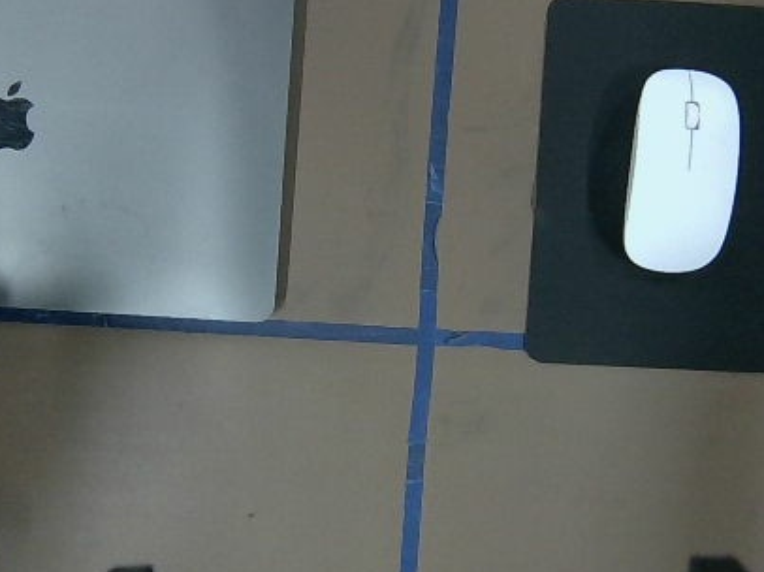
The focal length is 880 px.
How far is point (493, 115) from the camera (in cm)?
49.4
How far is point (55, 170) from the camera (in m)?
0.480
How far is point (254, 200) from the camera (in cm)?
48.6
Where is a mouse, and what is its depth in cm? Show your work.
Pixel: (684, 160)
Edge pixels: (671, 273), (696, 70)
Size in the image = √((696 - 671)² + (273 - 70)²) = 205 px
True size ≈ 11.3 cm
Distance from the camera = focal length · true size / size in the image = 880 · 11.3 / 205 = 48.5 cm
